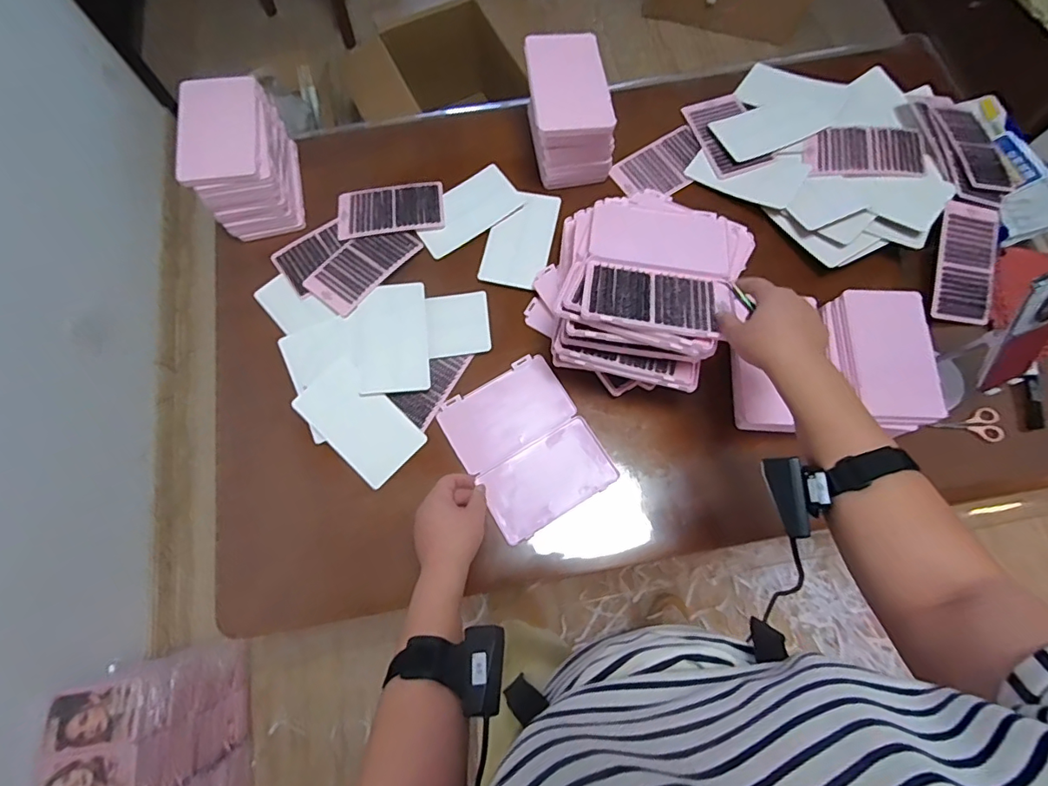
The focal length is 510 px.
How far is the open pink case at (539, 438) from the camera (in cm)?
73.1
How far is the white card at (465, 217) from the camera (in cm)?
83.9
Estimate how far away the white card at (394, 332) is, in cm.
76.0
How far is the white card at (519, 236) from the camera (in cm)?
82.6
